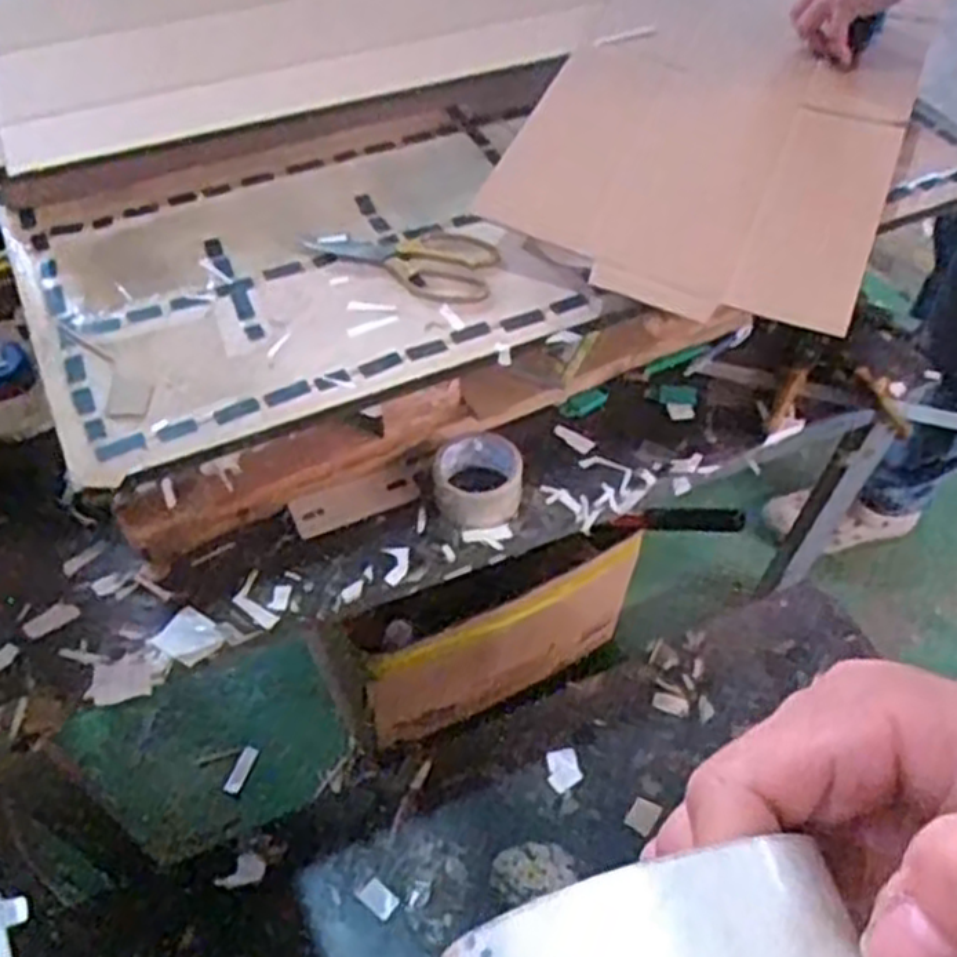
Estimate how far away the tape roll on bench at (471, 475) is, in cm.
105.5
